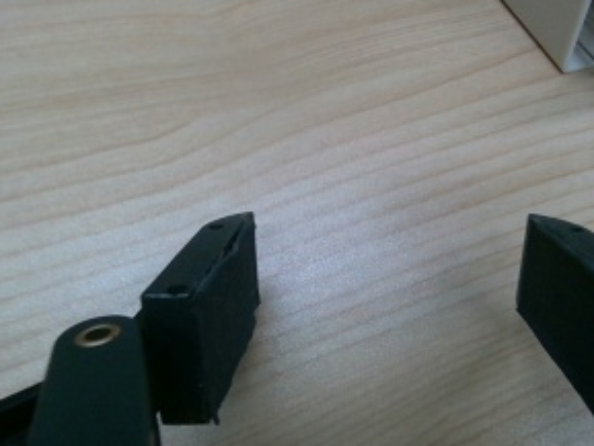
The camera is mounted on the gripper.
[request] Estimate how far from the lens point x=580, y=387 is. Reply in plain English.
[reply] From where the picture was taken, point x=580, y=387 is about 2.7 in away.
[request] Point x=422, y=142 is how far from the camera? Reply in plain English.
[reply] Point x=422, y=142 lies at roughly 5.3 in from the camera.
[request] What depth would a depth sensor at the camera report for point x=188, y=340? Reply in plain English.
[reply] The estimated depth of point x=188, y=340 from the camera is 2.6 in.
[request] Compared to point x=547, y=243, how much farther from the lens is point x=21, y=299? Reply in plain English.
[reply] The distance from the camera to point x=21, y=299 minus the distance to point x=547, y=243 comes out to 1.5 in.
